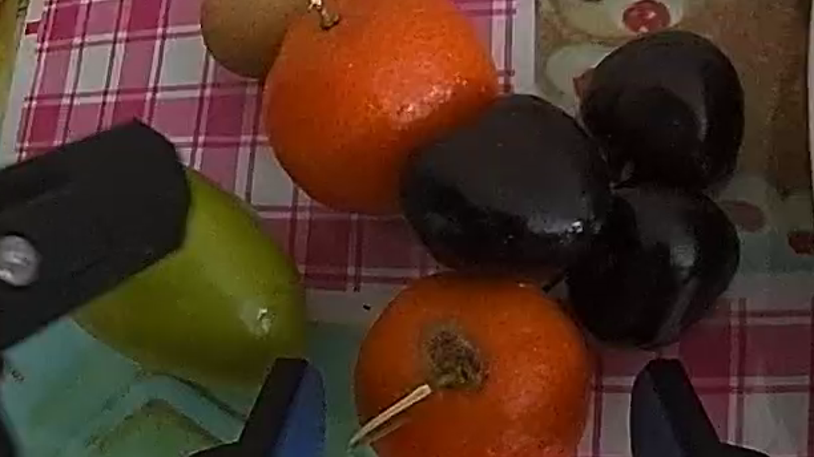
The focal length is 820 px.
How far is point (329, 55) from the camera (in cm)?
12.8
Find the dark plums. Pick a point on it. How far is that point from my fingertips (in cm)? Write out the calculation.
Where the fingertips would meet: pixel (476, 396), depth ≈ 12.9 cm
Dark plums: pixel (512, 181), depth ≈ 11.4 cm
Forward = object depth − fingertip depth = 11.4 − 12.9 = -1.5 cm
Right of the fingertips ≈ 0.5 cm
Down from the fingertips ≈ -3.5 cm
Straight-line distance = √(forward² + right² + down²) = √((-1.5)² + 0.5² + (-3.5)²) = 3.8 cm
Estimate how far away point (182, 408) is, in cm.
15.5
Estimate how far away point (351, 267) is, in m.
0.155
